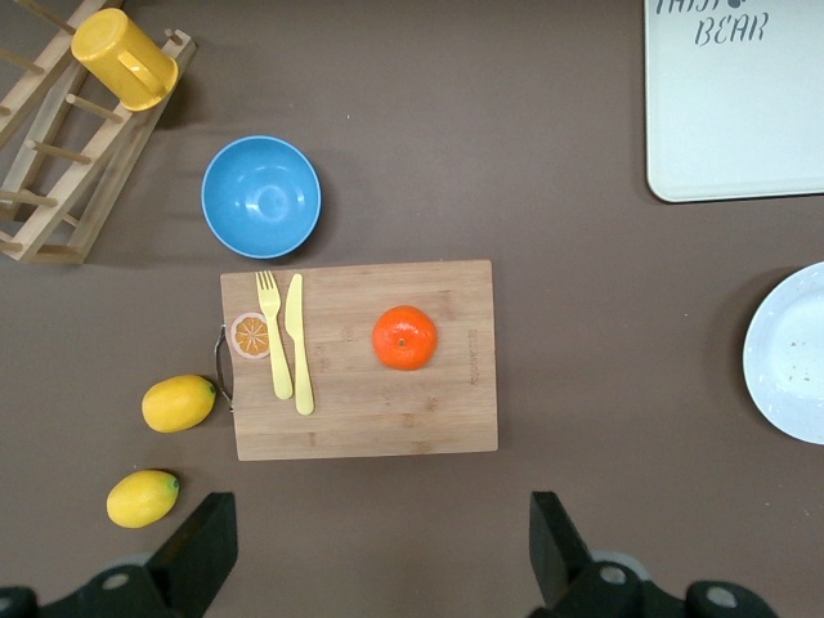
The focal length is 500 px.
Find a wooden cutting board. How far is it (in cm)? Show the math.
Position in the image: (376, 411)
Edge pixels: (231, 366), (494, 355)
Size in the image = sqrt((494 - 231)^2 + (366 - 355)^2) = 263 px
Actual size ≈ 32.3 cm
Depth = focal length * actual size / size in the image = 500 * 32.3 / 263 = 61.4 cm
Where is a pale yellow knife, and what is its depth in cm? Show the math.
Position in the image: (304, 399)
Edge pixels: (291, 280), (304, 415)
Size in the image = sqrt((304 - 291)^2 + (415 - 280)^2) = 136 px
Actual size ≈ 16.6 cm
Depth = focal length * actual size / size in the image = 500 * 16.6 / 136 = 61.0 cm
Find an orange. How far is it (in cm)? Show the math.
Position in the image: (404, 334)
Edge pixels: (372, 337), (437, 337)
Size in the image = 437 - 372 = 65 px
Actual size ≈ 7.3 cm
Depth = focal length * actual size / size in the image = 500 * 7.3 / 65 = 56.2 cm
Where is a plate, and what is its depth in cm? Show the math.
Position in the image: (786, 335)
Edge pixels: (783, 281), (783, 430)
Size in the image = 430 - 281 = 149 px
Actual size ≈ 18.0 cm
Depth = focal length * actual size / size in the image = 500 * 18.0 / 149 = 60.4 cm
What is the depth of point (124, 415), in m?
0.64
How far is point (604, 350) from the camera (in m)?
0.62
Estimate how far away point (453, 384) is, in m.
0.61
